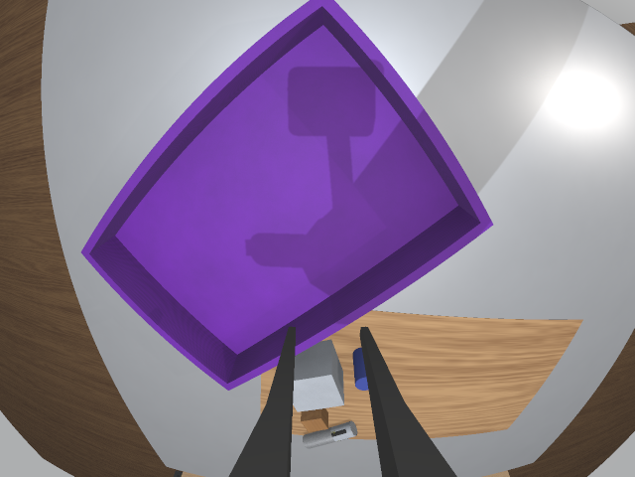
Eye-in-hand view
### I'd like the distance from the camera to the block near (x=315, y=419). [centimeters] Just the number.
30.1

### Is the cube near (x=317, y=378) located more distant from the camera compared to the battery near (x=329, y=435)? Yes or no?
No

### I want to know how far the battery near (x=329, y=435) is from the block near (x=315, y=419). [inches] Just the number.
2.1

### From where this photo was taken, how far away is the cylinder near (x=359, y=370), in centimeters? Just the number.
25.9

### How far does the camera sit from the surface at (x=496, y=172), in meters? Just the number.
0.216

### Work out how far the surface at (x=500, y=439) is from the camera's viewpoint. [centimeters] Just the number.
37.5

